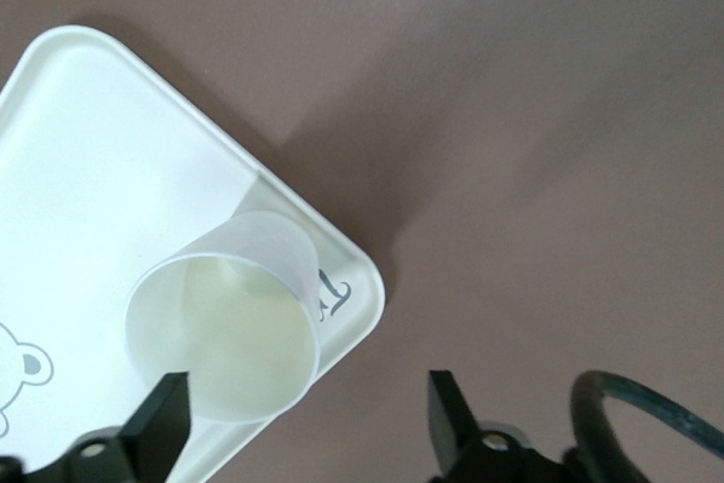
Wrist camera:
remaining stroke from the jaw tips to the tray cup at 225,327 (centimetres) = 6.1
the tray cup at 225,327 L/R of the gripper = left
